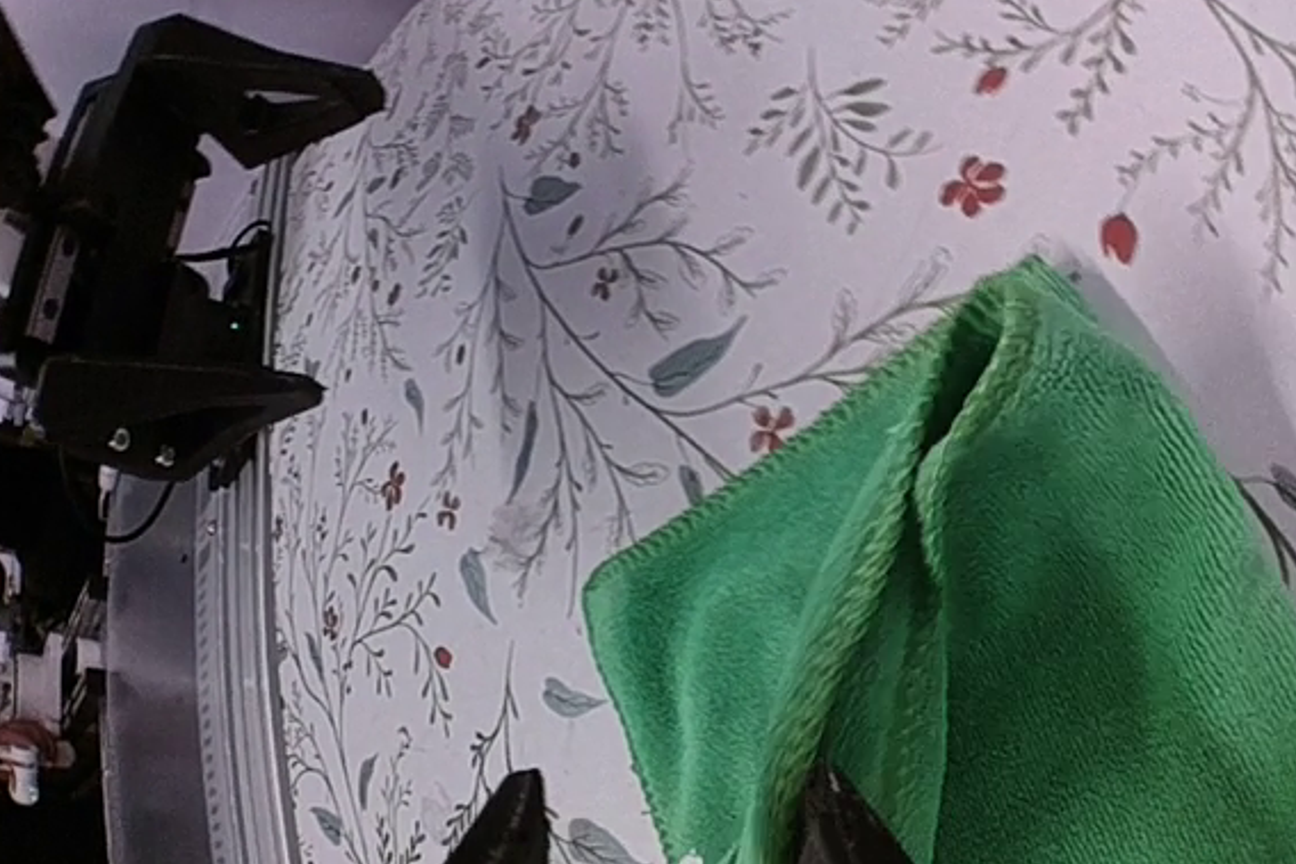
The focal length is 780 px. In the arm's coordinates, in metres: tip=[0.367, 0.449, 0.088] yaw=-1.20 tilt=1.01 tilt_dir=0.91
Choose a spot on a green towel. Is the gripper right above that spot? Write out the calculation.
Green towel: at (991, 591)
Spot straight below the gripper: (906, 745)
Offset right in the picture ≈ 0.027 m
Offset up in the picture ≈ 0.029 m
Picture right, in the arm's axes = (cos(yaw), sin(yaw)) = (cos(-1.20), sin(-1.20)) = (0.362, -0.932)
Picture up, in the arm's axes = (-sin(yaw), cos(yaw)) = (0.932, 0.362)
Move = offset right · picture right + offset up · picture up = 0.027 · (0.362, -0.932) + 0.029 · (0.932, 0.362) = (0.037, -0.015) m
New position = tip + move = (0.367, 0.449) + (0.037, -0.015) = (0.404, 0.434) m
Distance to move = √(0.037² + (-0.015)²) = 0.040 m
Lined up (within 0.02 m)? 0.040 ≥ 0.02, so no
